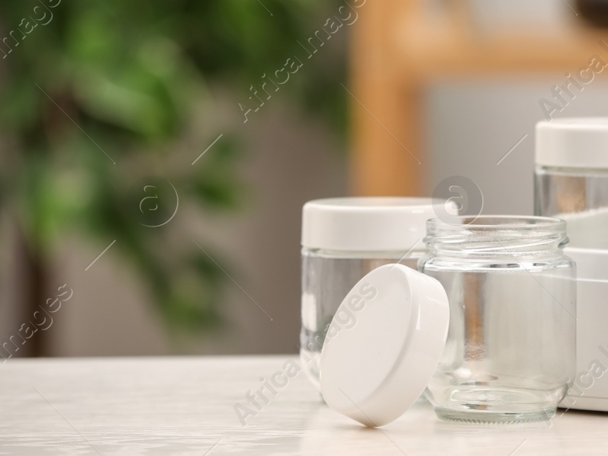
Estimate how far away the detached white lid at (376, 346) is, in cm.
131.7
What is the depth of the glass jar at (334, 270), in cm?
137.3
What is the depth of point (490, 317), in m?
1.336
